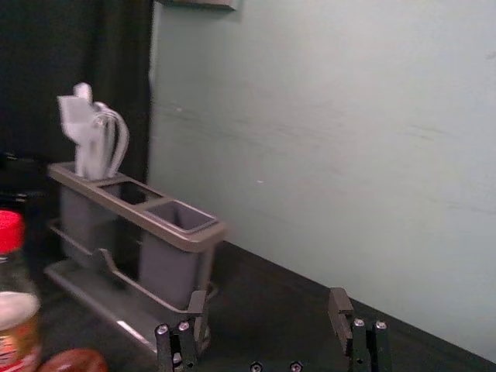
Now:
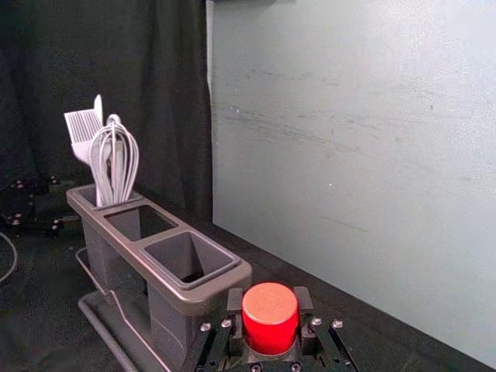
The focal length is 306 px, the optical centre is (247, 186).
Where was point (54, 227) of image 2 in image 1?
[21, 200]
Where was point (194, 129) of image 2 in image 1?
[133, 123]
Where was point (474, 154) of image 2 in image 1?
[368, 162]
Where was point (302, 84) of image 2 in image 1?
[241, 93]
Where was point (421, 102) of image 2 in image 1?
[334, 119]
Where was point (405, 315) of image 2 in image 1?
hidden
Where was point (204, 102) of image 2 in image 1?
[145, 98]
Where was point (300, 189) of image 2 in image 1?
[233, 185]
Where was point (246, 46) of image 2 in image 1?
[191, 52]
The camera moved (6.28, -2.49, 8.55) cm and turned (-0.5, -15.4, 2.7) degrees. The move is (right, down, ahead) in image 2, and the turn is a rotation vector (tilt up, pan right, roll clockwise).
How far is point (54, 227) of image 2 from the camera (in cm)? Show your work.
Match in image 1: (21, 200)
Lens distortion: small
Without the rotation = (21, 200) rotated by (0.5, 15.4, -2.7) degrees = (130, 203)
Disparity in x = 130 - 54 = 76 px
Pixels from centre = 130 - 247 = -117 px
Depth = (focal length * move right - pixels from centre * move ahead) / disparity = (306 * 6.28 - (-117) * 8.55) / 76 = (1921.68 - (-1000.35)) / 76 = 2922.03 / 76 = 38.4 cm
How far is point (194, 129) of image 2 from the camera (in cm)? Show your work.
Match in image 1: (133, 123)
Lens distortion: small
Without the rotation = (133, 123) rotated by (0.5, 15.4, -2.7) degrees = (217, 127)
Disparity in x = 217 - 194 = 23 px
Pixels from centre = 217 - 247 = -30 px
Depth = (focal length * move right - pixels from centre * move ahead) / disparity = (306 * 6.28 - (-30) * 8.55) / 23 = (1921.68 - (-256.5)) / 23 = 2178.18 / 23 = 94.7 cm
